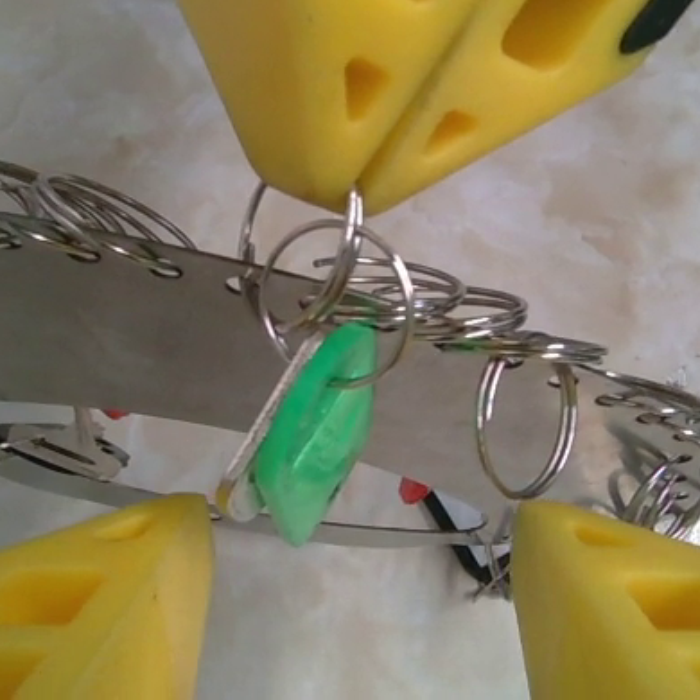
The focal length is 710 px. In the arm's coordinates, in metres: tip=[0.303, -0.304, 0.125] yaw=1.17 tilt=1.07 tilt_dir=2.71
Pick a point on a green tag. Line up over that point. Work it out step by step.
Green tag: pixel (316, 422)
Going straight down, the gripper lands at: (339, 649)
Gap right in the picture ≈ -0.006 m
Gap up in the picture ≈ 0.007 m
Picture right, in the arm's axes = (cos(yaw), sin(yaw)) = (cos(1.17), sin(1.17)) = (0.390, 0.921)
Picture up, in the arm's axes = (-sin(yaw), cos(yaw)) = (-0.921, 0.390)
Move = gap right × picture right + gap up × picture up = -0.006 × (0.390, 0.921) + 0.007 × (-0.921, 0.390) = (-0.009, -0.003) m
New position = tip + move = (0.303, -0.304) + (-0.009, -0.003) = (0.294, -0.307) m
Length of the move = √((-0.009)² + (-0.003)²) = 0.009 m
Lined up to begin with (within 0.02 m)? 0.009 < 0.02, so yes
